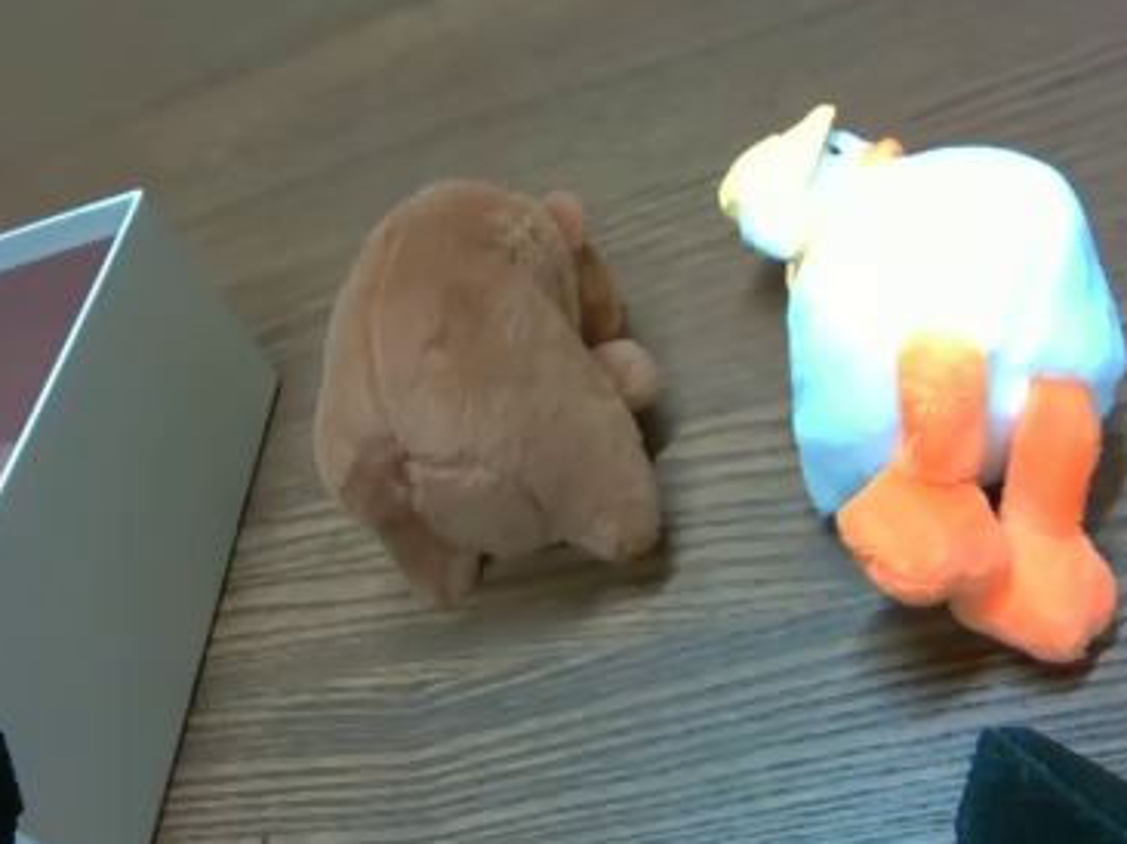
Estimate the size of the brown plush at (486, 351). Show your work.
Physical size ≈ 9.6 cm
Edge pixels: (486, 186), (486, 555)
Apparent size = 555 − 186 = 369 px
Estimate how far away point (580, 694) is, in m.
0.252
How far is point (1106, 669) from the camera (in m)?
0.210
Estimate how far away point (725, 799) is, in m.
0.222
